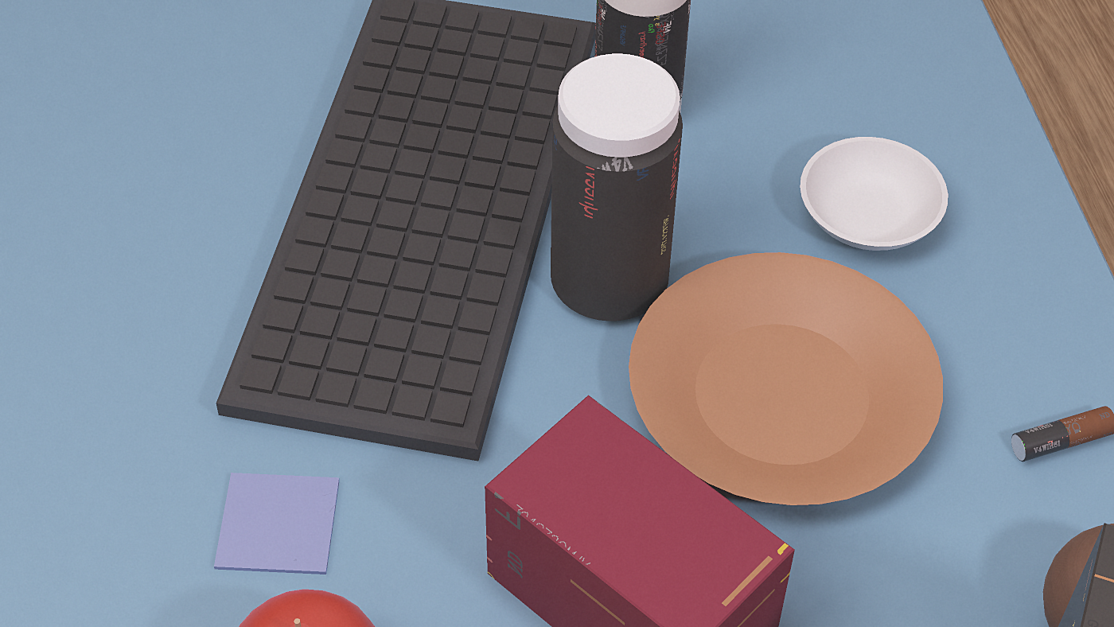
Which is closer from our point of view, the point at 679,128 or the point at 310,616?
the point at 310,616

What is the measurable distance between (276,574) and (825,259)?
0.318m

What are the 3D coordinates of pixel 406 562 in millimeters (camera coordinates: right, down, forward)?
(-70, 115, 882)

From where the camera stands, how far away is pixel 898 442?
0.909m

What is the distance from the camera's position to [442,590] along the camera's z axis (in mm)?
874

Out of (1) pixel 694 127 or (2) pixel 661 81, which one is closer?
(2) pixel 661 81

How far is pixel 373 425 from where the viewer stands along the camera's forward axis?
0.913 meters

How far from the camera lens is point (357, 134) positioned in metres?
1.027

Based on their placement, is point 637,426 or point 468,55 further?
point 468,55

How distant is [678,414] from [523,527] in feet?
0.444

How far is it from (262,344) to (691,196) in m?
0.246

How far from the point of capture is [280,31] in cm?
110.0

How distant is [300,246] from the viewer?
38.50 inches

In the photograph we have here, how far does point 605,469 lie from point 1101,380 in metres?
0.283

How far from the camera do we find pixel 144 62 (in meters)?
1.083

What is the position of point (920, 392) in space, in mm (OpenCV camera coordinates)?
(176, 38, 926)

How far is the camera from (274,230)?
1007 mm
